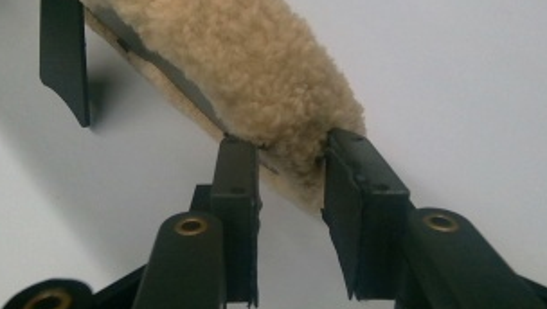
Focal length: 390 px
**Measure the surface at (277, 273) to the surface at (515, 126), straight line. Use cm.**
about 15.4cm

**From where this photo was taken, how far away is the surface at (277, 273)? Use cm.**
about 18.3cm

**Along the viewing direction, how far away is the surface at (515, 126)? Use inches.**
about 8.7in

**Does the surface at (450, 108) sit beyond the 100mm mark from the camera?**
yes

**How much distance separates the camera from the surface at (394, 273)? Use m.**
about 0.079m

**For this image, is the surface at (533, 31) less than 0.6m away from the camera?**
yes

